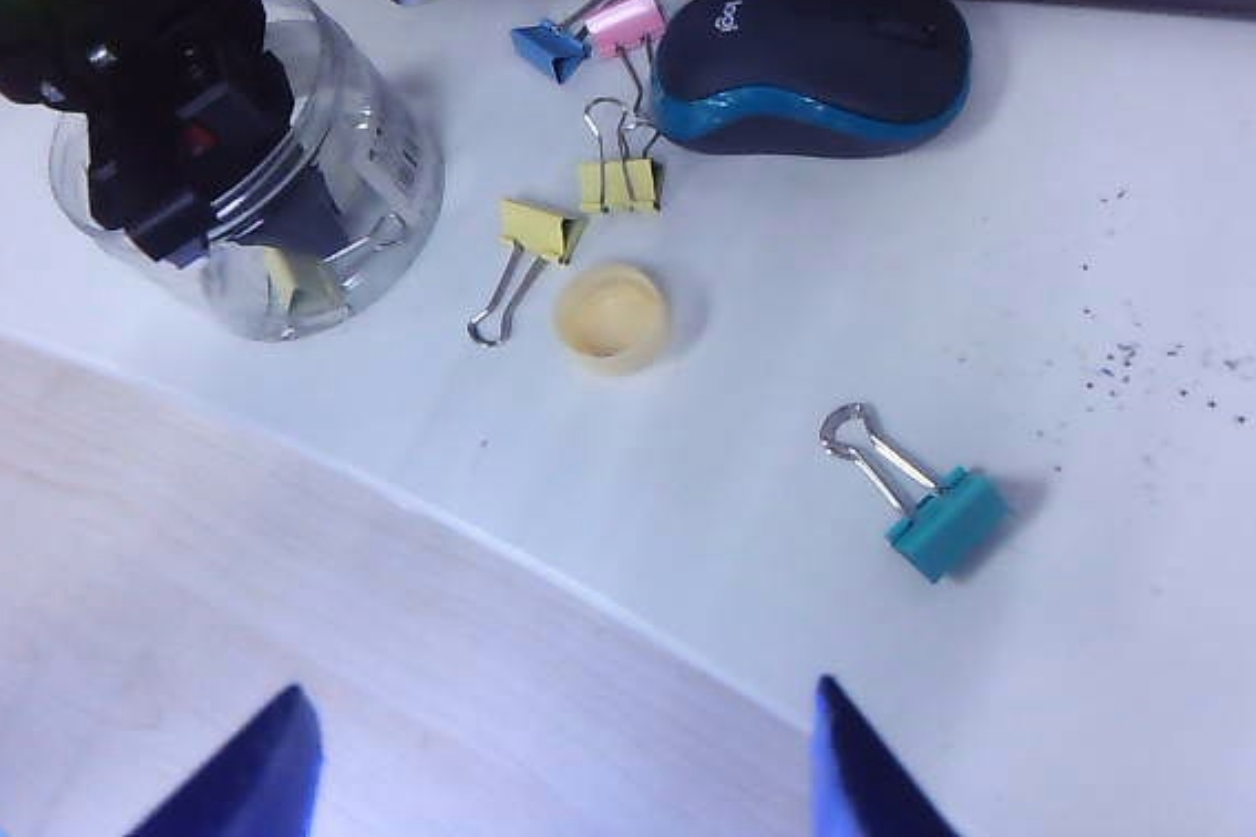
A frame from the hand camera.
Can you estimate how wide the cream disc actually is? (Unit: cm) Best guess: 3.3 centimeters.
